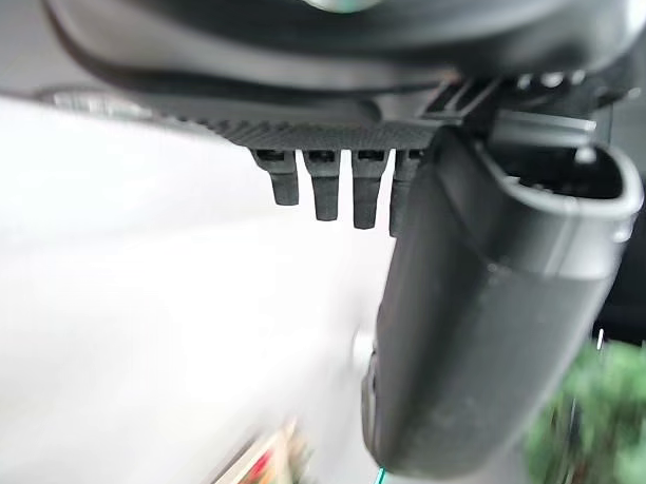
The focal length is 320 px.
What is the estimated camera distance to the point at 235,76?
5.0cm

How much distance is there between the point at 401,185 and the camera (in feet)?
0.43

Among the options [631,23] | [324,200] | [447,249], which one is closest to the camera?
[631,23]

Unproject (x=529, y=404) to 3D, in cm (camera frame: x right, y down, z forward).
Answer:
(4.4, 3.4, 6.5)

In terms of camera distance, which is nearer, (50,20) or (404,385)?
(50,20)

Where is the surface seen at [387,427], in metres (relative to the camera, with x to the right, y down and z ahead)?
(0.017, 0.047, 0.080)

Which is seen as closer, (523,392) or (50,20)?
(50,20)

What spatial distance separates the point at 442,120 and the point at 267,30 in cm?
3.9

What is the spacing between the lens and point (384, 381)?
80 mm

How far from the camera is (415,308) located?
67 millimetres

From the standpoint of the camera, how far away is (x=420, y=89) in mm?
53

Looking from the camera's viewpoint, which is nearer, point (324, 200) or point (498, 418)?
point (498, 418)

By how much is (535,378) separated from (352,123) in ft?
0.21

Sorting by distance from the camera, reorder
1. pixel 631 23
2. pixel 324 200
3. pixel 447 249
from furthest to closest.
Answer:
pixel 324 200
pixel 447 249
pixel 631 23

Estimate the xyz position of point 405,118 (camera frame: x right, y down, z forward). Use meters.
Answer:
(0.017, -0.026, 0.066)

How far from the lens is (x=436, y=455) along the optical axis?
75mm

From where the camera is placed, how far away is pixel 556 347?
55 mm

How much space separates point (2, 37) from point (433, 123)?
44.9 cm

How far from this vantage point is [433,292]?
0.06m

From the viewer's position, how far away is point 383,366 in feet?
0.27

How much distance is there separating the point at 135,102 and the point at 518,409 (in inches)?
3.74

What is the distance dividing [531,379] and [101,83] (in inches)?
3.54
